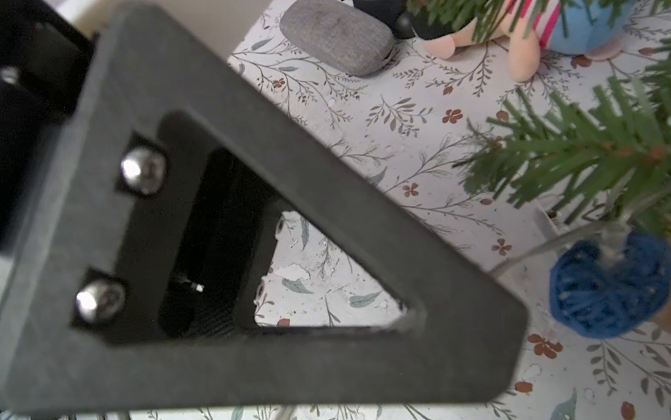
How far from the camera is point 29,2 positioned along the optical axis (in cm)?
5.6

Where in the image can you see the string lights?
(526,258)

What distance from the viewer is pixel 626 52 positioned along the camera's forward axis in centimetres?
39.4

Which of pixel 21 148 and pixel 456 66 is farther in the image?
pixel 456 66

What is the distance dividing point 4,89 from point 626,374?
321 mm

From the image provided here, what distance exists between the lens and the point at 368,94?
1.484ft

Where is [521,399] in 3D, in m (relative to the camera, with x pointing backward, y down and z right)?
(-0.274, 0.110, 0.111)

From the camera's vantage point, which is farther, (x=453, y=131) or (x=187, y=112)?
(x=453, y=131)

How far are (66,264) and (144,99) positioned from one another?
0.078 feet

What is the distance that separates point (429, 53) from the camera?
0.452m

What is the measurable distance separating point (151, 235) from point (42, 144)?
0.021 meters

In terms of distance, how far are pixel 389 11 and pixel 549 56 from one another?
0.514 ft

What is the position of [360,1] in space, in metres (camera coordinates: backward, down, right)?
(-0.480, -0.211, 0.022)

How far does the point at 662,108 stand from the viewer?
0.154 m

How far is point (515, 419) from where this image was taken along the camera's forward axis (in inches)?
10.57

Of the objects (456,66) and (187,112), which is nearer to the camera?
(187,112)

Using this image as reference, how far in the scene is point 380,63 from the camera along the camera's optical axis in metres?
0.453

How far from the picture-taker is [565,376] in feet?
0.904
